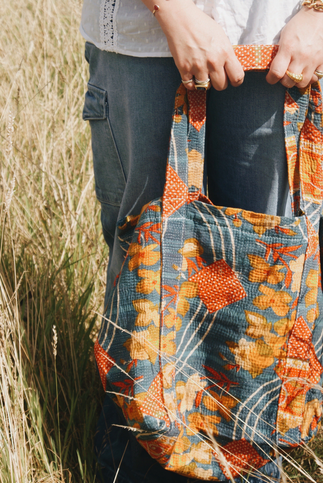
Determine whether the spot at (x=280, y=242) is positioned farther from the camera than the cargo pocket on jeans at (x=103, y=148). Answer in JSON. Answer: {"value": false}
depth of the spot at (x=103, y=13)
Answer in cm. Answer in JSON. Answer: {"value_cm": 73.3}
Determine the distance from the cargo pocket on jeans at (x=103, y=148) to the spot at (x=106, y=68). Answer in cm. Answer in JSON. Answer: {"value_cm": 13.0}
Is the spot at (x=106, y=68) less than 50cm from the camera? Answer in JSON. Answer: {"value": false}
